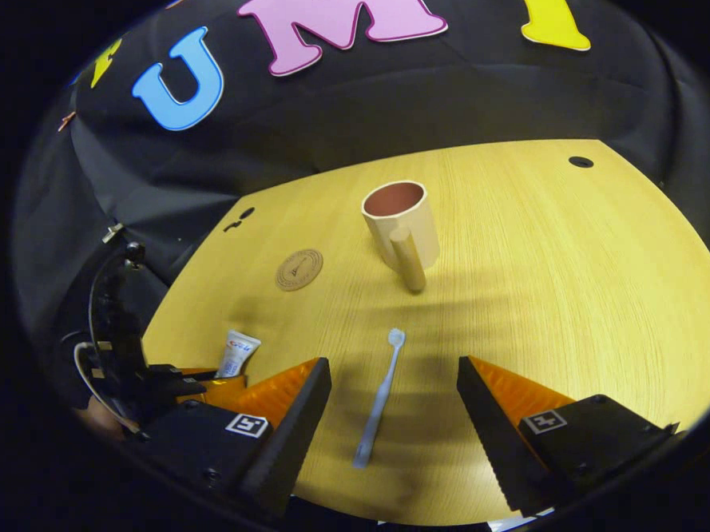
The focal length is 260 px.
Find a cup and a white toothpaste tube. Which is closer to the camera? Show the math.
Cup: pixel (393, 207), depth: about 33.7 cm
White toothpaste tube: pixel (240, 345), depth: about 30.1 cm
Compare the depths: 30.1 < 33.7
Closer to the camera: white toothpaste tube
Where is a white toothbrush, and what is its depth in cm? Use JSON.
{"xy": [397, 337], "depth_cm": 26.5}
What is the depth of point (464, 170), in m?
0.476
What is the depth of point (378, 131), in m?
0.534
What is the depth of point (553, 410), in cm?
6.5
